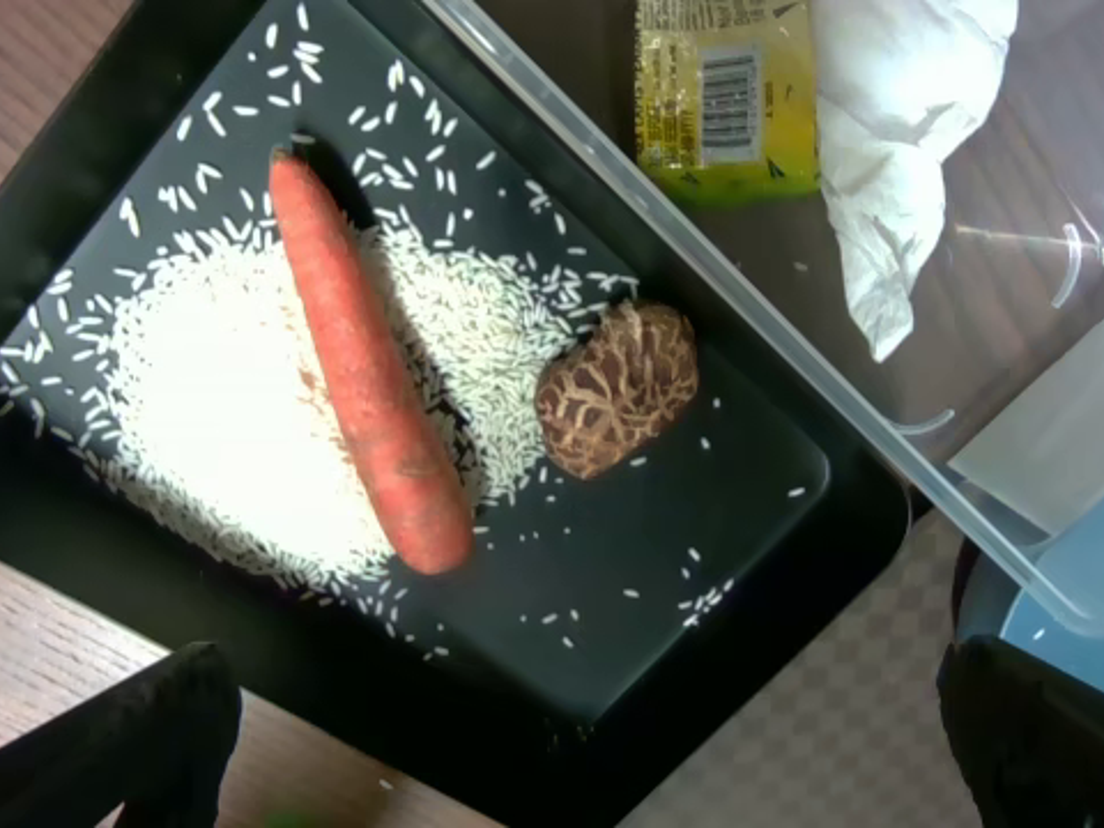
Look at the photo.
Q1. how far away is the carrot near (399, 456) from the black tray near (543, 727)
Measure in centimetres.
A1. about 15 centimetres

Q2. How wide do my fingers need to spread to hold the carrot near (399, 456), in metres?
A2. about 0.02 metres

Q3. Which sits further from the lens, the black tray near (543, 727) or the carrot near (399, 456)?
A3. the black tray

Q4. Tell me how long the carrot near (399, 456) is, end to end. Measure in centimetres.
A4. about 13 centimetres

